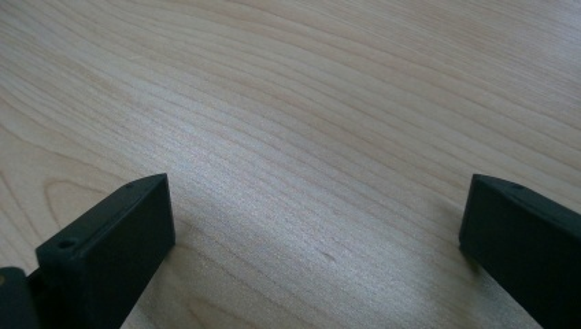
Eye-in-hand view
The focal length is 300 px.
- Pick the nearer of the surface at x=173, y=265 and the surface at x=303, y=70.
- The surface at x=173, y=265, it seems.
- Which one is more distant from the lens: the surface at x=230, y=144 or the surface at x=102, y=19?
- The surface at x=102, y=19, it's more distant.
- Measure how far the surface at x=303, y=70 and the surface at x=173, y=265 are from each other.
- Straight line: 9.1 cm.
